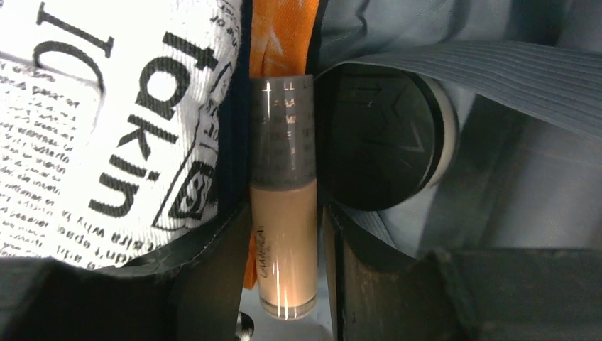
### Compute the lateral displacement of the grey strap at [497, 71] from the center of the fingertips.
Just about 6.8 cm to the right.

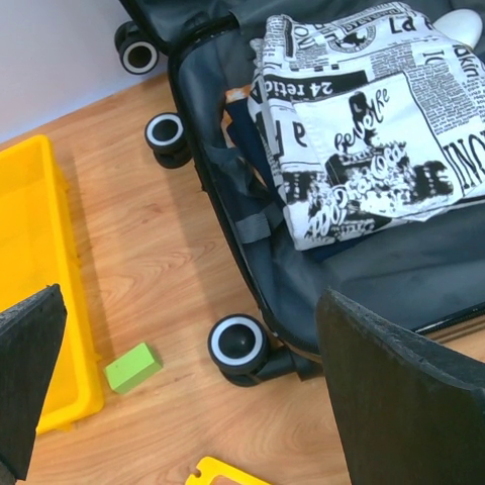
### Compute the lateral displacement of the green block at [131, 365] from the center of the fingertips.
Just about 5.9 cm to the left.

